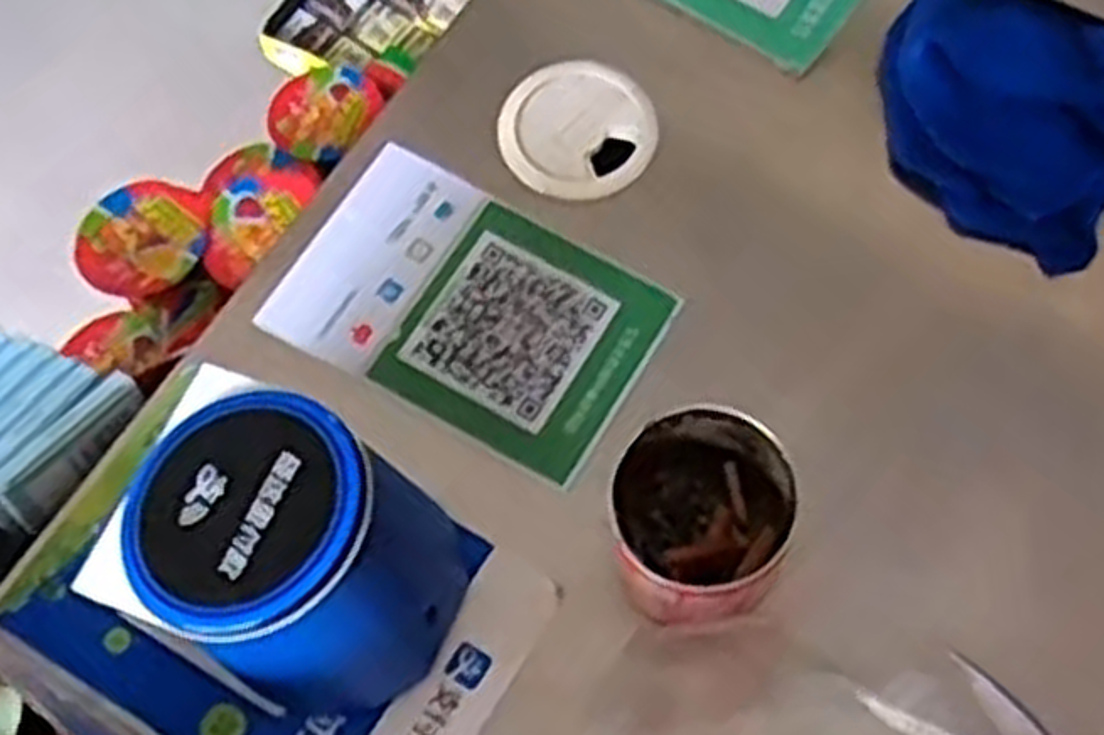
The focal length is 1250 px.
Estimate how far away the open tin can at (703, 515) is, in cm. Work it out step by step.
Edge pixels: (698, 404), (698, 626)
Physical size ≈ 8.0 cm
Size in the image = 626 − 404 = 222 px
Depth = focal length × physical size / size in the image = 1250 × 8.0 / 222 = 45.0 cm
